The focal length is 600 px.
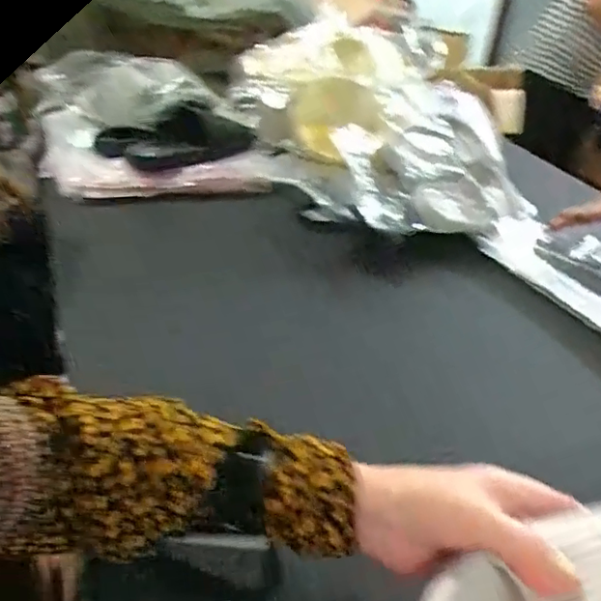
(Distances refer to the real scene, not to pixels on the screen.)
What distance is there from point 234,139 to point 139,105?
17.3 cm

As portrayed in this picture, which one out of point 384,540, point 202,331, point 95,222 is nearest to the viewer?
point 384,540

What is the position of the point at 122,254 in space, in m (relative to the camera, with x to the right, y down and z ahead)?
(-0.300, -0.077, 1.006)

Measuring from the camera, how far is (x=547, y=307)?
886 mm

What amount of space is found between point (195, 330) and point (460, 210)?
20.10 inches

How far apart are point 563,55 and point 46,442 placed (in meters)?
2.37

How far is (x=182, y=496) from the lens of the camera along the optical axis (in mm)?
365

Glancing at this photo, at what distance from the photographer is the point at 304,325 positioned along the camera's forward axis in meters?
1.00

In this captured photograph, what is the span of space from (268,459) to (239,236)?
64.1 centimetres

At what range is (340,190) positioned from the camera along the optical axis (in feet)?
2.75

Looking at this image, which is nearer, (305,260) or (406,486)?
(406,486)

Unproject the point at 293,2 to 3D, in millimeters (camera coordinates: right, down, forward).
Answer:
(-21, -878, 1758)

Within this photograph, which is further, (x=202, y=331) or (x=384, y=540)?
(x=202, y=331)

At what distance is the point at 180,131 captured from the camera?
1.08 metres

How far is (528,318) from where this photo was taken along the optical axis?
2.959ft

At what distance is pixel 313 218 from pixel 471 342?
1.072ft

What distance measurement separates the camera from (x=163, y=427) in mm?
383

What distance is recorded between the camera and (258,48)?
1161mm

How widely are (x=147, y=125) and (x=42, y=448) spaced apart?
2.624ft

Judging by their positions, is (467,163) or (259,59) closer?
(467,163)

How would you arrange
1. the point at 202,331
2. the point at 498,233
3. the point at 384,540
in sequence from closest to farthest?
the point at 384,540, the point at 498,233, the point at 202,331

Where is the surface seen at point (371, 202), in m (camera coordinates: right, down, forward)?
(0.098, -0.135, 0.824)

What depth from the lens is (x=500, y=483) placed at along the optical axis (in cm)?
35.9
